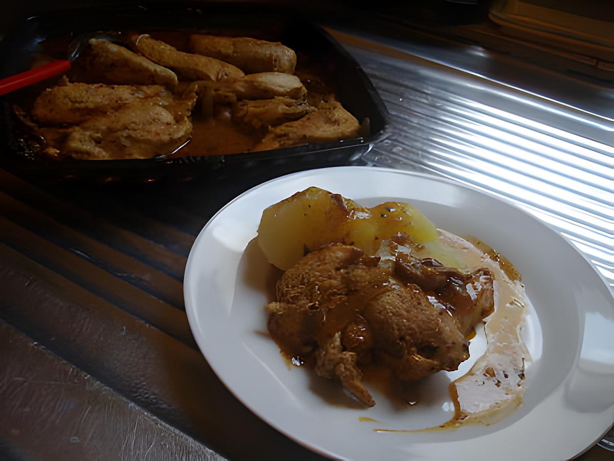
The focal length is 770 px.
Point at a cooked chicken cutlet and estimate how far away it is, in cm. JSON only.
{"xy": [372, 315], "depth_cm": 42.8}
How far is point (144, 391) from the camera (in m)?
0.43
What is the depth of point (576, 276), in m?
0.48
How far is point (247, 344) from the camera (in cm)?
42.5
